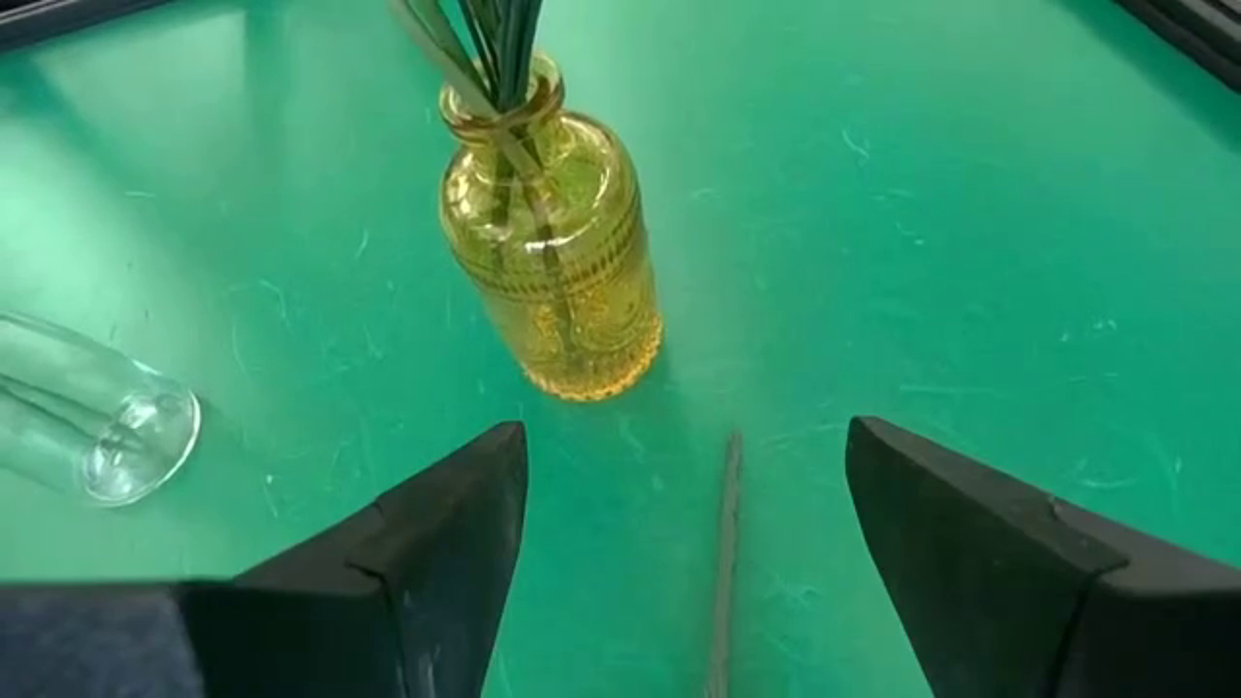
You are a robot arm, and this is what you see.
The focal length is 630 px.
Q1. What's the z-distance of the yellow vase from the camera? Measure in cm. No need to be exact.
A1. 17 centimetres.

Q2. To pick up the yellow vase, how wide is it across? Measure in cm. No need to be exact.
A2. 6 centimetres.

